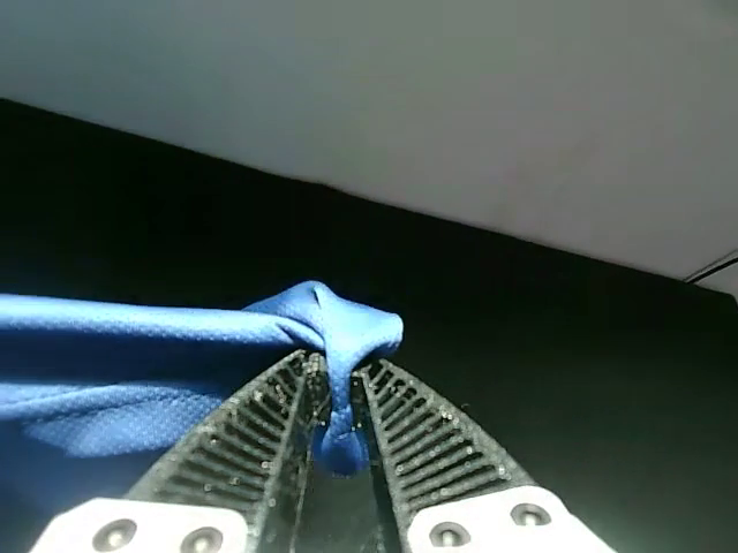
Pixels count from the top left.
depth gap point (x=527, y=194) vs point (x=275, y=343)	283 mm
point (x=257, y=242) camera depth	381 mm
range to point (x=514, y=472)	87 mm
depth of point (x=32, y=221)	337 mm
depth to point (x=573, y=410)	381 mm
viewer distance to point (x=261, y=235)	385 mm
